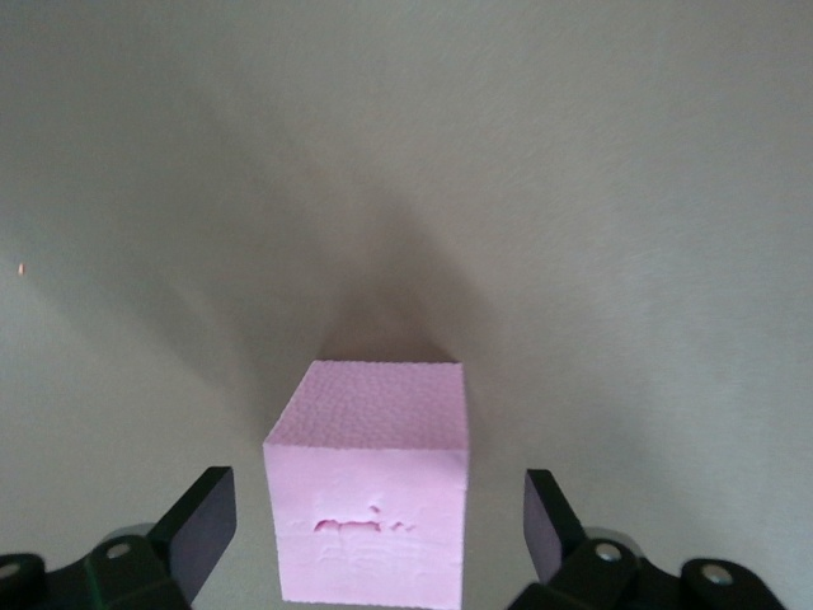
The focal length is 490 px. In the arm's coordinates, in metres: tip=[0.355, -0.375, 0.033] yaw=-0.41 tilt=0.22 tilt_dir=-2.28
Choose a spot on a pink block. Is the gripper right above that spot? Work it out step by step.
Pink block: at (370, 483)
Spot straight below the gripper: (379, 496)
Error right in the picture: about 0.000 m
Error up in the picture: about 0.018 m
Picture right, in the arm's axes = (cos(yaw), sin(yaw)) = (cos(-0.41), sin(-0.41)) = (0.917, -0.399)
Picture up, in the arm's axes = (-sin(yaw), cos(yaw)) = (0.399, 0.917)
Move = error right * picture right + error up * picture up = 0.000 * (0.917, -0.399) + 0.018 * (0.399, 0.917) = (0.007, 0.017) m
Goal = tip + move = (0.355, -0.375) + (0.007, 0.017) = (0.362, -0.358) m
Length of the move = sqrt(0.007^2 + 0.017^2) = 0.018 m
Lined up (within 0.02 m)? 0.018 < 0.02, so yes
